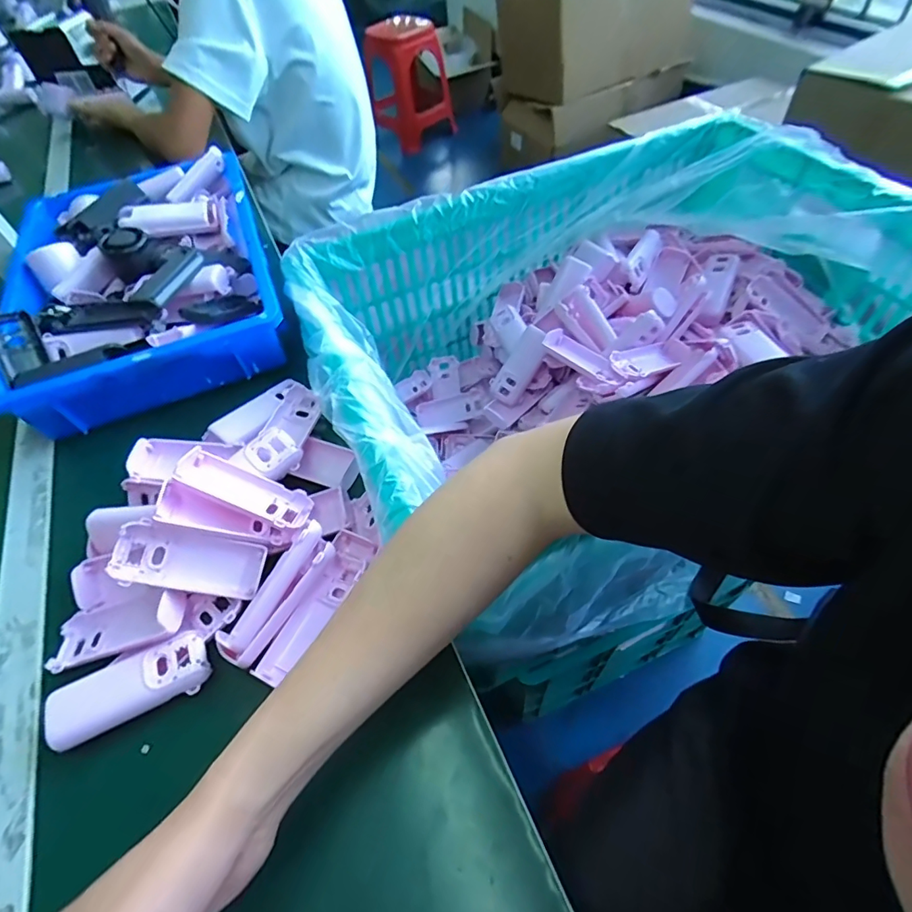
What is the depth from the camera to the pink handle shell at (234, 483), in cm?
42.0
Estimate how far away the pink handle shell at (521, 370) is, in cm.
66.3
